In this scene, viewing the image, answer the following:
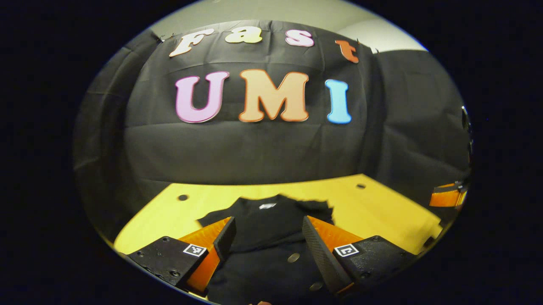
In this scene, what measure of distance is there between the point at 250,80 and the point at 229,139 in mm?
348

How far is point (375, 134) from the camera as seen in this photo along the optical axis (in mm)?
691

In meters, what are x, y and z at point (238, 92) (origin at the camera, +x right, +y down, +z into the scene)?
(-0.157, -0.331, 0.565)

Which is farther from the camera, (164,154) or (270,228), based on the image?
(164,154)

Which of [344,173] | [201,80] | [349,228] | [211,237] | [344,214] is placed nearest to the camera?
[211,237]

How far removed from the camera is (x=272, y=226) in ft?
1.01

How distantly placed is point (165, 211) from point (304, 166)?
2.205ft

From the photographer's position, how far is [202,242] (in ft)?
0.24

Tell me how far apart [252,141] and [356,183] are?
61.9 cm

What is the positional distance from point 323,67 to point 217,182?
932mm

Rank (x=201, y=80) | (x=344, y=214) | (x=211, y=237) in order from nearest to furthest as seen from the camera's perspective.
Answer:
(x=211, y=237) < (x=344, y=214) < (x=201, y=80)

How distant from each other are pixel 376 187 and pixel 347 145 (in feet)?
1.08

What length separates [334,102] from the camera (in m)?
0.62

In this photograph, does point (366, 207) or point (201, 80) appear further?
point (201, 80)

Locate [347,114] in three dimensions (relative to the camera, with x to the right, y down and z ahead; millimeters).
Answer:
(436, -256, 654)

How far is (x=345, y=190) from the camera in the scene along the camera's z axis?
0.56m

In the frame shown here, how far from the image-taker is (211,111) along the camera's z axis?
1.844 ft

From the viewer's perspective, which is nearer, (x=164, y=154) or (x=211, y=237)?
(x=211, y=237)

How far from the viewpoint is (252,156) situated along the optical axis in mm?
630

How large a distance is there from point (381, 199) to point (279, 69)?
34.77 inches

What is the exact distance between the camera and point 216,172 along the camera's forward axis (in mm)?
615

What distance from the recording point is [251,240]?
0.863ft

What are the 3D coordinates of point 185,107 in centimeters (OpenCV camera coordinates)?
(-43.0, -26.2, 53.8)
